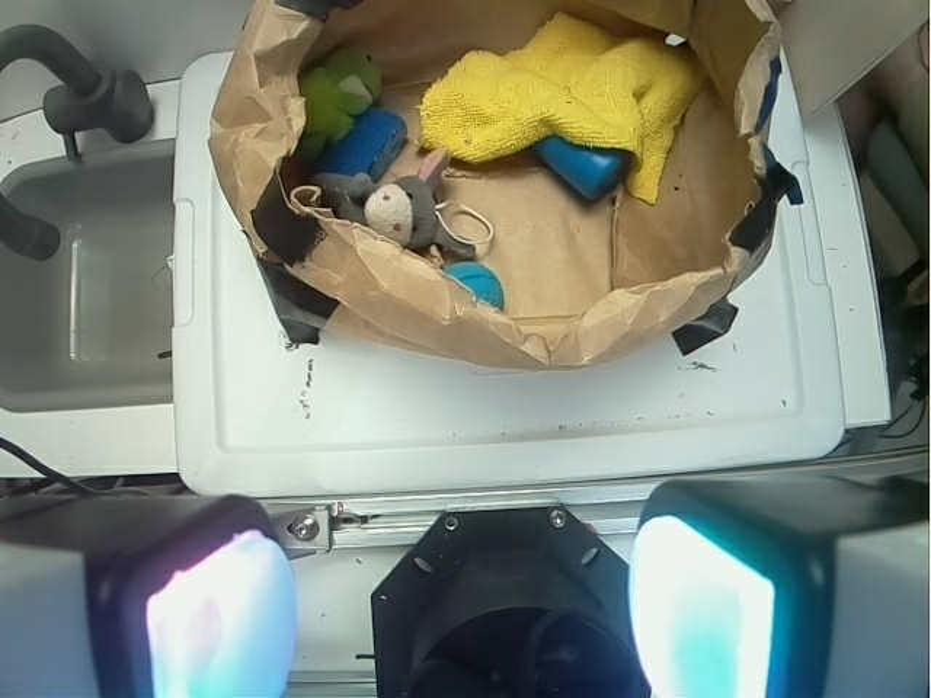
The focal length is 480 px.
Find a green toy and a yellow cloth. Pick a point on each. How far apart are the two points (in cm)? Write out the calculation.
Green toy: at (336, 87), depth ≈ 26.6 cm
Yellow cloth: at (560, 87), depth ≈ 26.2 cm
Gap across the image ≈ 12.6 cm
Depth gap = 26.6 - 26.2 = 0.4 cm
Distance = √(gap across the image² + depth gap²) = √(12.6² + 0.4²) = 12.6 cm
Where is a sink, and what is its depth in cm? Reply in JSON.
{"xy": [80, 278], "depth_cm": 38.9}
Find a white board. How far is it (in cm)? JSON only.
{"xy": [509, 422], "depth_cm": 28.5}
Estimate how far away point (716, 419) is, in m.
0.280
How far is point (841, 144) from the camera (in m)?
0.297
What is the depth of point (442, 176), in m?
0.294
